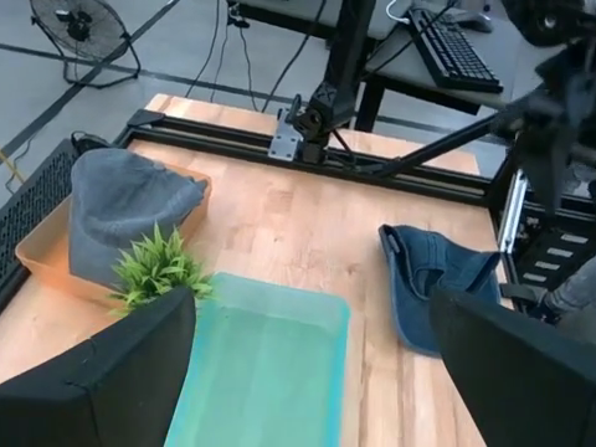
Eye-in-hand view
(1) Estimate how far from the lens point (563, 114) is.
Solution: approximately 15.1 in
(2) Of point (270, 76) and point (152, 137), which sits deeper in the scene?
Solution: point (270, 76)
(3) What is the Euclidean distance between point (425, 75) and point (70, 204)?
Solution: approximately 34.3 in
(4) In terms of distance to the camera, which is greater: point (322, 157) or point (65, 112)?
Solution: point (65, 112)
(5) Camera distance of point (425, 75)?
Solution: approximately 40.7 in
